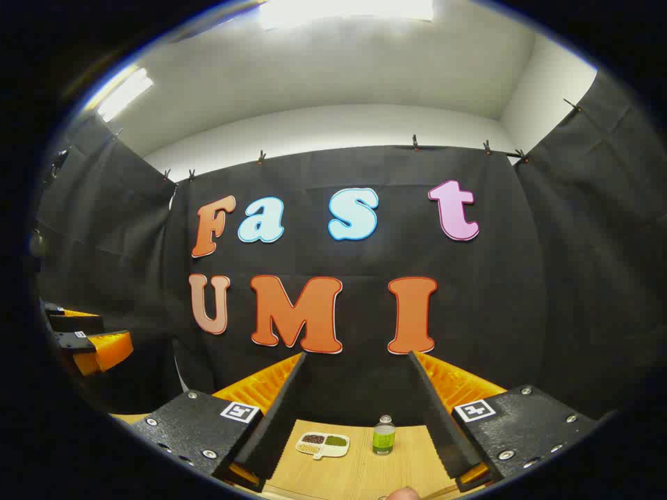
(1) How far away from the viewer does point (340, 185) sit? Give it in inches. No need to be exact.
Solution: Approximately 35 in
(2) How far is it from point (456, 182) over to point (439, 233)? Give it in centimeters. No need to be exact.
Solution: Approximately 31 cm
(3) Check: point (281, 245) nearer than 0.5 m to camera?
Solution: No
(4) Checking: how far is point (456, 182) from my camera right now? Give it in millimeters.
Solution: Approximately 822 mm
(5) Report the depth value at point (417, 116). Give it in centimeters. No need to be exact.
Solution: Approximately 196 cm
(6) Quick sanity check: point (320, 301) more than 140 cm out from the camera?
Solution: No
